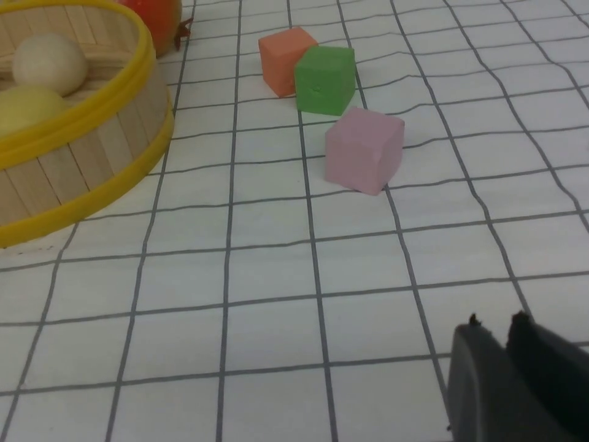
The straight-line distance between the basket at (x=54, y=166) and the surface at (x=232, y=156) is 115 mm.
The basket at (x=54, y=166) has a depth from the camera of 316 mm.
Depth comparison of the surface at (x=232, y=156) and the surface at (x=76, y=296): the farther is the surface at (x=232, y=156).
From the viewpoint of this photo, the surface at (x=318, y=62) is 389 mm away.
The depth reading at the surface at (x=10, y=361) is 273 mm.
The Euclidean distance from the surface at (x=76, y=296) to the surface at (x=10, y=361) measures 46 mm.
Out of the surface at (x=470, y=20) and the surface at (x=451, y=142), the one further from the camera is the surface at (x=470, y=20).
